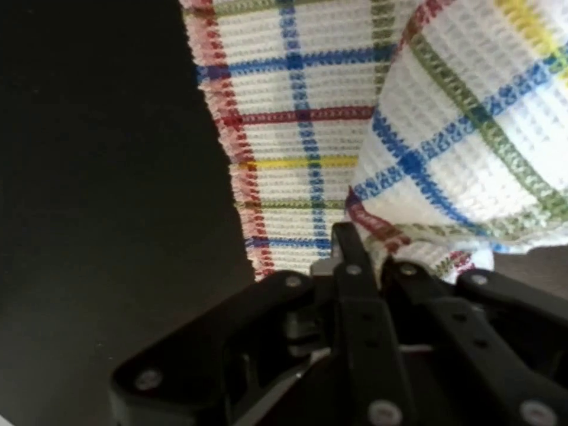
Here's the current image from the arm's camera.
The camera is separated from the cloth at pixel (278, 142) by 0.241m.
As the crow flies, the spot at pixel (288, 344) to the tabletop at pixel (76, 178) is 0.238m.
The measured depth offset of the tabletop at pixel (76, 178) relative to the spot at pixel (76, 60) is 0.050m.
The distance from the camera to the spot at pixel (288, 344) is 0.124m.
